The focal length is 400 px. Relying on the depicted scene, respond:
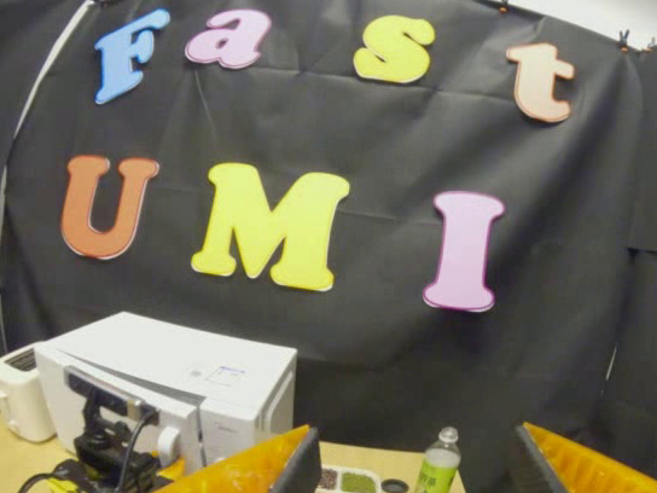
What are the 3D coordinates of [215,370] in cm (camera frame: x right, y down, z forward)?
(-19.4, 22.1, 58.3)

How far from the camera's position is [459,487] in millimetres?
579

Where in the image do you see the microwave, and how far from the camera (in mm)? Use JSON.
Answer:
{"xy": [197, 377], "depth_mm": 548}

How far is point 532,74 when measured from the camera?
0.81 metres

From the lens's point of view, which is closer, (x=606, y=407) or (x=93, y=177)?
(x=606, y=407)

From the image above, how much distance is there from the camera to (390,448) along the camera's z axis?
0.84 m

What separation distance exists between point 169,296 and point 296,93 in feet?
2.10

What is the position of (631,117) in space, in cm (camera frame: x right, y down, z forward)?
(79.5, -44.2, 76.0)

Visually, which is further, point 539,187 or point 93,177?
point 93,177

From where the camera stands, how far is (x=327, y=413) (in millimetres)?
859

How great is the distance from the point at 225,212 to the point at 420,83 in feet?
1.94

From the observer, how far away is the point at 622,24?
0.76 meters

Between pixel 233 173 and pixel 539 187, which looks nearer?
pixel 539 187

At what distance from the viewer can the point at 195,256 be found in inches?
35.58

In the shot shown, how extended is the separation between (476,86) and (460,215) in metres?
0.39

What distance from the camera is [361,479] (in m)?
0.61

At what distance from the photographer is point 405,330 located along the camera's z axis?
0.84 m

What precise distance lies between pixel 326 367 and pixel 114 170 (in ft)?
2.67
